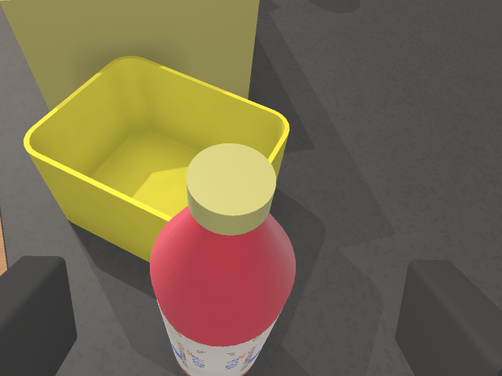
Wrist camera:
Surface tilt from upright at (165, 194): 90°
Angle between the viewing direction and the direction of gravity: 36°
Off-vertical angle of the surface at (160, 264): 26°
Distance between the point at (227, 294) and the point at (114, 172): 27 centimetres
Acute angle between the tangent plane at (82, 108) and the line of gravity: 0°
